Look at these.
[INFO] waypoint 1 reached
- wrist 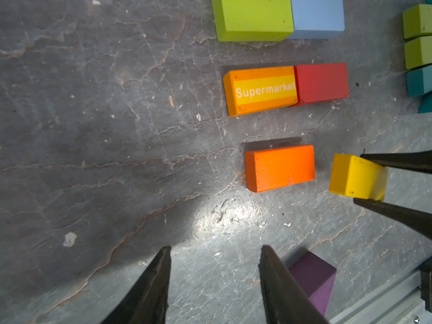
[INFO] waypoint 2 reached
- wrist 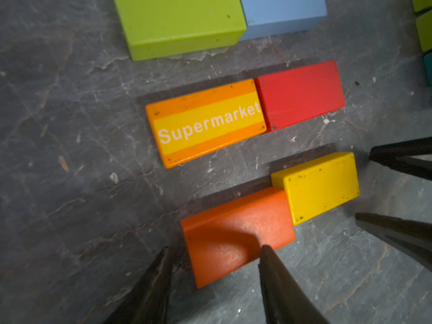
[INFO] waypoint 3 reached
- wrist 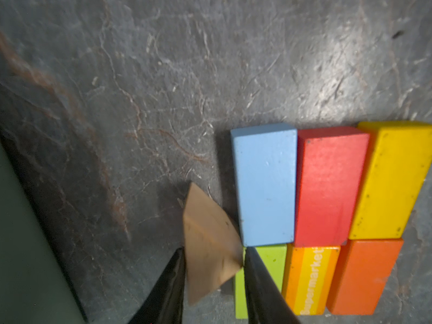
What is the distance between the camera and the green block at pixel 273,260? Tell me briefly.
Around 10.7 cm.

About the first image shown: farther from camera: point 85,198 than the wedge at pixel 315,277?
No

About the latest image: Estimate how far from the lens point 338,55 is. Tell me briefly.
Its depth is about 8.2 cm.

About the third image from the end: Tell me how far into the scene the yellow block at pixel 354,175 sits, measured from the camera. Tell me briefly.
Somewhere near 14.0 cm.

